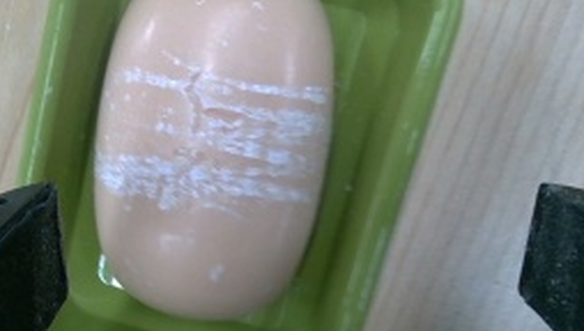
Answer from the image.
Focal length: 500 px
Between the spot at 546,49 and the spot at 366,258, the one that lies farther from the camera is the spot at 546,49.
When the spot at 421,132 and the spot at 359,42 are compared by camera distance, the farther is the spot at 359,42.
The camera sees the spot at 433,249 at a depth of sixteen centimetres.
